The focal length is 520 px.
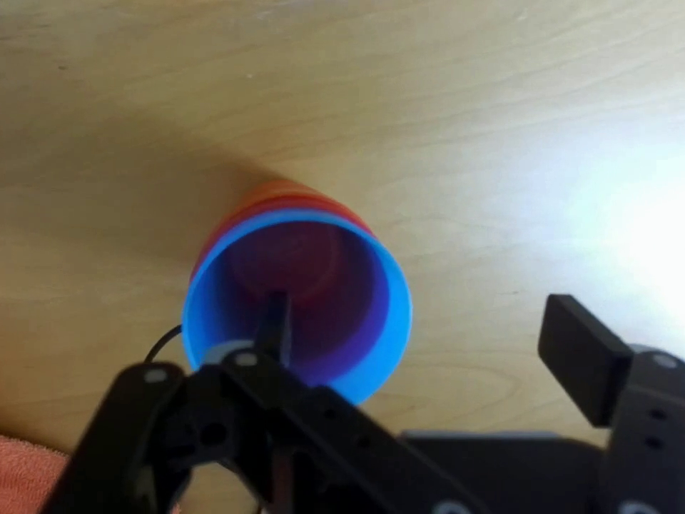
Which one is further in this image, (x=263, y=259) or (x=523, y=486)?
(x=263, y=259)

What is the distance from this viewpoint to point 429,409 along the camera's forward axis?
0.340m

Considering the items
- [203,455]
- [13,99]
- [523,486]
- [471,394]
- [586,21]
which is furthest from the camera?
[471,394]

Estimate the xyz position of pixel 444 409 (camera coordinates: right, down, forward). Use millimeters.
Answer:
(66, 99, 342)

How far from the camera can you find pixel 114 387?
0.339ft

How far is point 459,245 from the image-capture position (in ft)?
1.008

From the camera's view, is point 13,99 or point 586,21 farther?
point 586,21

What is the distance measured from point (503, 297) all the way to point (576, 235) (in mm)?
55

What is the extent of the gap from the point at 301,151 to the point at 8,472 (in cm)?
24.4

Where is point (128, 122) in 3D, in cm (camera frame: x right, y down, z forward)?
(-10.7, -6.7, 25.7)

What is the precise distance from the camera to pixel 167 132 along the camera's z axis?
26.2cm

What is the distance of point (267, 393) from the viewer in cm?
10.2

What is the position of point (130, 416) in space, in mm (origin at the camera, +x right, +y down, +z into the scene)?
(-39, 29, 94)

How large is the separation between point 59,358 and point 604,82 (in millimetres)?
337

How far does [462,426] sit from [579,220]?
14.9 centimetres

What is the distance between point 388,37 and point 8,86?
18.6cm

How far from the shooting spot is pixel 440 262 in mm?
309

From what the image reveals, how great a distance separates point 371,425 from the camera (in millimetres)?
89

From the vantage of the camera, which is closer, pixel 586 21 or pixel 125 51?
pixel 125 51

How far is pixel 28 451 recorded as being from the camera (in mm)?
291

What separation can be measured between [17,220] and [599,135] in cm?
31.7

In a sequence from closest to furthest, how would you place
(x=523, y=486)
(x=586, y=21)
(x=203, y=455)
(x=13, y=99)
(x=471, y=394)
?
(x=523, y=486)
(x=203, y=455)
(x=13, y=99)
(x=586, y=21)
(x=471, y=394)

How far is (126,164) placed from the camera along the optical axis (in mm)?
263
